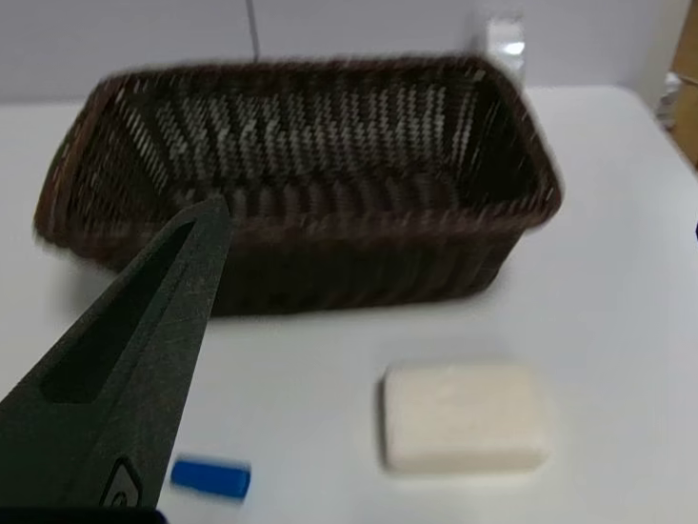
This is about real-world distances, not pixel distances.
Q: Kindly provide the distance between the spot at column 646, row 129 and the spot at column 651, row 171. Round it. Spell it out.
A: seven centimetres
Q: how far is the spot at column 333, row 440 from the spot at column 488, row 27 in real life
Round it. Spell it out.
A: forty-three centimetres
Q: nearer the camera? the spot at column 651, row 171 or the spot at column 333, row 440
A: the spot at column 333, row 440
